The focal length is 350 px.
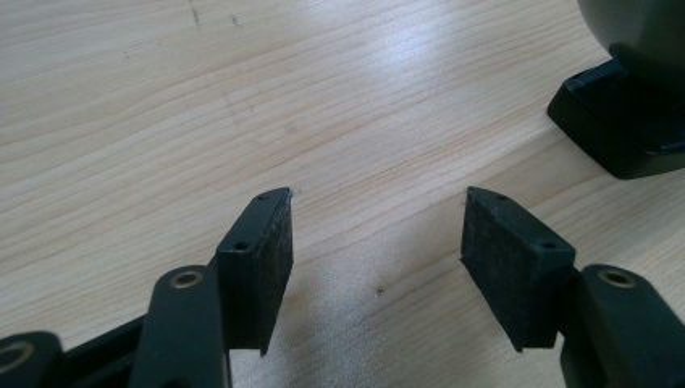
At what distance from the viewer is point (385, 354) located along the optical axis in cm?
10.2

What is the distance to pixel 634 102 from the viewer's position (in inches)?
5.17

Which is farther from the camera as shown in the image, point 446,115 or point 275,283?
point 446,115

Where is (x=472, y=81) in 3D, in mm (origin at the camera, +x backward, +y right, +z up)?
(-167, 63, 53)

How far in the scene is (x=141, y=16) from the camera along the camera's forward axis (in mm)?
215

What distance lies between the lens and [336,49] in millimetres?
186

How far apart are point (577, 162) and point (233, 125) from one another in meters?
0.145

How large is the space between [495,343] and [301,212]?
7.6 cm

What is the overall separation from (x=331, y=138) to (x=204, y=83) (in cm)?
7.7

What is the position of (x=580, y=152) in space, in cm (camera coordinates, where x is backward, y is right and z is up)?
(-14.0, 9.6, 1.6)

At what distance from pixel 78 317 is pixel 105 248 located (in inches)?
0.97

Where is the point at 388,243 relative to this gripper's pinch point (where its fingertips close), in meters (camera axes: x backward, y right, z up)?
(-0.010, 0.006, -0.011)

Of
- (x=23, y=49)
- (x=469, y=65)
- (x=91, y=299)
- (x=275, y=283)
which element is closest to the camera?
(x=275, y=283)

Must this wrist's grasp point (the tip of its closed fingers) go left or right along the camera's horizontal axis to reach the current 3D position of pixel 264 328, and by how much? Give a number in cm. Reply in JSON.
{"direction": "left", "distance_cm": 2.7}

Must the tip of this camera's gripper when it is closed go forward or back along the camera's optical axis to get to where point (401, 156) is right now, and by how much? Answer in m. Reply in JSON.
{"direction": "forward", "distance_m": 0.031}

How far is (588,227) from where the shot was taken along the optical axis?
0.121 metres

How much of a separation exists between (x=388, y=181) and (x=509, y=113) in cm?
6.6

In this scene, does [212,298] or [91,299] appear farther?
[91,299]

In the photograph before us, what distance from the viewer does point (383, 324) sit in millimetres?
107

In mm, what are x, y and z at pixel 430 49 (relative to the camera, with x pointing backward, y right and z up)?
(-182, 46, 75)

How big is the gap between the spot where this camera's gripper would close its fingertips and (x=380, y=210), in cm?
1.8

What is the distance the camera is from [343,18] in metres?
0.202

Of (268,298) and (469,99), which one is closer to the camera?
(268,298)

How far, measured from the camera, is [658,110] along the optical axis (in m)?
0.128

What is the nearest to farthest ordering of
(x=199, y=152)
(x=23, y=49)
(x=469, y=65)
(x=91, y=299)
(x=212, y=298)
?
1. (x=212, y=298)
2. (x=91, y=299)
3. (x=199, y=152)
4. (x=469, y=65)
5. (x=23, y=49)

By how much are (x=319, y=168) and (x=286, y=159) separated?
0.015 m

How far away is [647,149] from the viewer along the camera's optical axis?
121mm
